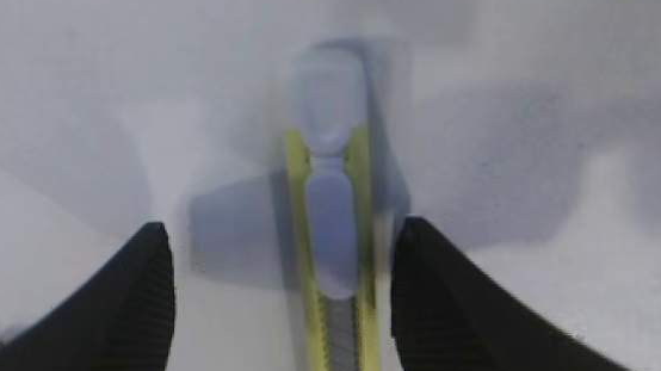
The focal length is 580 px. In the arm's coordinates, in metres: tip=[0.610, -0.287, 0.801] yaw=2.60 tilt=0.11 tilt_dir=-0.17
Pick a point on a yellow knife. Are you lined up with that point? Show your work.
Yellow knife: at (332, 246)
Going straight down, the gripper lands at: (280, 225)
Gap right in the image ≈ 0.011 m
Gap up in the image ≈ 0.004 m
Image right, in the arm's axes = (cos(yaw), sin(yaw)) = (cos(2.60), sin(2.60)) = (-0.857, 0.516)
Image up, in the arm's axes = (-sin(yaw), cos(yaw)) = (-0.516, -0.857)
Move = gap right · image right + gap up · image up = 0.011 · (-0.857, 0.516) + 0.004 · (-0.516, -0.857) = (-0.011, 0.002) m
Target = tip + move = (0.610, -0.287) + (-0.011, 0.002) = (0.599, -0.285) m
Length of the move = √((-0.011)² + 0.002²) = 0.011 m
Lined up (within 0.02 m)? 0.011 < 0.02, so yes
